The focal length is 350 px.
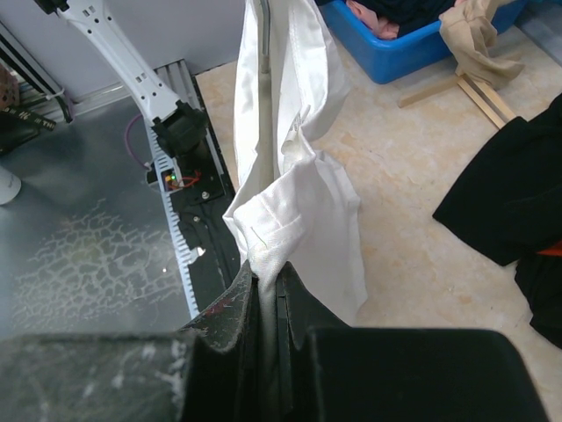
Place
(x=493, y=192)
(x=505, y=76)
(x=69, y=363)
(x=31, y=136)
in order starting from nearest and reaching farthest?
1. (x=69, y=363)
2. (x=493, y=192)
3. (x=505, y=76)
4. (x=31, y=136)

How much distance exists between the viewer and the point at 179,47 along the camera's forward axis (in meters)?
0.820

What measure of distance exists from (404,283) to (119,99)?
74.0 cm

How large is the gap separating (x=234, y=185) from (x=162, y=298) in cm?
24.5

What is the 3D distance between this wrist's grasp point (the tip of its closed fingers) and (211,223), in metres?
0.501

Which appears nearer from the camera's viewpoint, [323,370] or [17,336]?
[323,370]

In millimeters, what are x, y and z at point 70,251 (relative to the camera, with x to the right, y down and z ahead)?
(-398, 72, 645)

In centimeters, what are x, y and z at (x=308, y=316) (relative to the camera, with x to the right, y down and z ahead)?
(0.7, 2.5, 8.2)

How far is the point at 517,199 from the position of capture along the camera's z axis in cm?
53.5

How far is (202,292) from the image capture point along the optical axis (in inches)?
22.83

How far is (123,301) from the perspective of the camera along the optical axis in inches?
23.17

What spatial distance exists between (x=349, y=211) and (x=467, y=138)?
0.900 ft

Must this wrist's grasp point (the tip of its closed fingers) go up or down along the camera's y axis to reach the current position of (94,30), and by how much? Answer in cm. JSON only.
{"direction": "up", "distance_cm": 28.2}

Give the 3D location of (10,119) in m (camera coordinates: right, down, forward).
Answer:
(-0.612, -0.214, 0.769)

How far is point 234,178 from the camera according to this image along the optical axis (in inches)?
26.69

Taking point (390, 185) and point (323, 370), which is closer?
point (323, 370)

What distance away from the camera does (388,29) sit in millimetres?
690

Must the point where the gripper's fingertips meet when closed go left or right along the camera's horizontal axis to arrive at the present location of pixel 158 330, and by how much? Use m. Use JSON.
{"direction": "left", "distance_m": 0.196}

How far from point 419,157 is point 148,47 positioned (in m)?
0.653

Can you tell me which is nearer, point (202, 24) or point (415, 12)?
point (415, 12)

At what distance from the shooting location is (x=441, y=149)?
0.644m

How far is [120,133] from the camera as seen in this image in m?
0.761

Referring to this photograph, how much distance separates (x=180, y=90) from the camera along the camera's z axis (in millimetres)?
800

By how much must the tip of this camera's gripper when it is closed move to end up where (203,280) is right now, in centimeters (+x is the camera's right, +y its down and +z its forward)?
(-12.9, 9.3, 44.0)

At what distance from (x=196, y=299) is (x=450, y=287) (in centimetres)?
41.2

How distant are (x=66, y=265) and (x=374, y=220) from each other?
1.869 feet

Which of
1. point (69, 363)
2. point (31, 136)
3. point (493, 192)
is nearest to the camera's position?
point (69, 363)
